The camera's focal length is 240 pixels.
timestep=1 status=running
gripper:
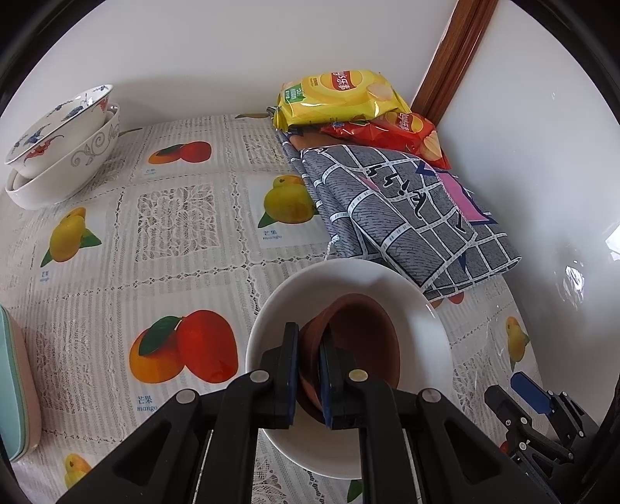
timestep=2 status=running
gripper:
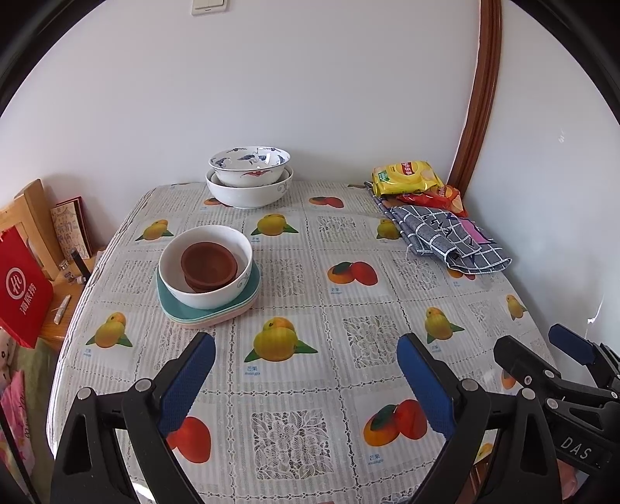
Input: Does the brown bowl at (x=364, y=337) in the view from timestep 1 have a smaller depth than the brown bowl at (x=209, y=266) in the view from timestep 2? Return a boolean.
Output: True
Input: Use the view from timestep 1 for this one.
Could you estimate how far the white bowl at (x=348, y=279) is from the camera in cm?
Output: 14.2
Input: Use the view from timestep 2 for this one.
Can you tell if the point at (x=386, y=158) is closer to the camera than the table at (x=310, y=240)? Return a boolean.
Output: False
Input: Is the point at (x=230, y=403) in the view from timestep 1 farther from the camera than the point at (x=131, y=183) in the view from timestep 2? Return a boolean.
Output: False
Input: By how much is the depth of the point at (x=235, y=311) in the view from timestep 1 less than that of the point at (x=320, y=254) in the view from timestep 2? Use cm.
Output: 24.1
